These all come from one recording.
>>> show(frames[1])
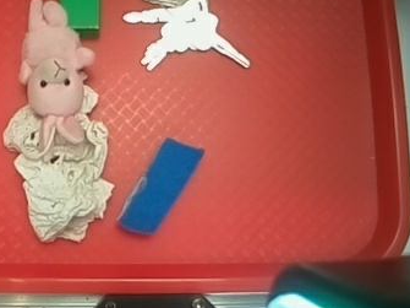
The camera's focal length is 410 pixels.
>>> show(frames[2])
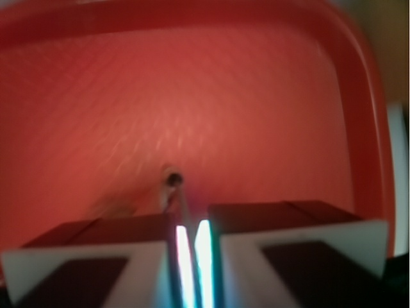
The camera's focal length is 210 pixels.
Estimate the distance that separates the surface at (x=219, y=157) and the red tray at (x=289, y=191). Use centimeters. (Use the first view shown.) 5.9 centimetres
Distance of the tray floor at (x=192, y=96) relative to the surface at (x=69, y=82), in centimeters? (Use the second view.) 7.6 centimetres
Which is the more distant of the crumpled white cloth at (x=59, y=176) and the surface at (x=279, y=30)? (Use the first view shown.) the surface at (x=279, y=30)
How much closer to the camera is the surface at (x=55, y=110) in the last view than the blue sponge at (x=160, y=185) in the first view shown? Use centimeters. 16.7 centimetres
